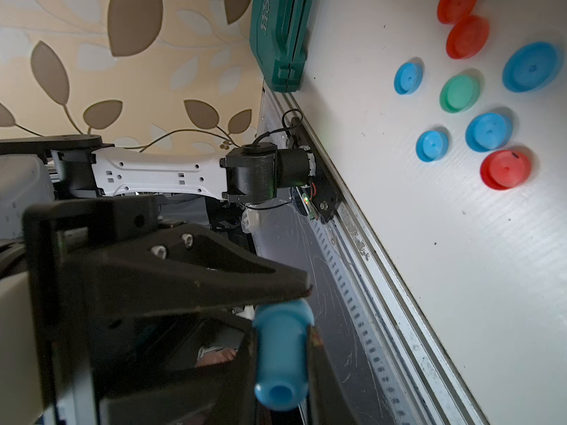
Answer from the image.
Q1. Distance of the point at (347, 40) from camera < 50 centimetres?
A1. Yes.

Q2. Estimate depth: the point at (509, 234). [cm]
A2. Looks like 17 centimetres.

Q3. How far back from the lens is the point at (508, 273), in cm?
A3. Roughly 17 centimetres.

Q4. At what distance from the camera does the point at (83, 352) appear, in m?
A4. Its depth is about 0.09 metres.

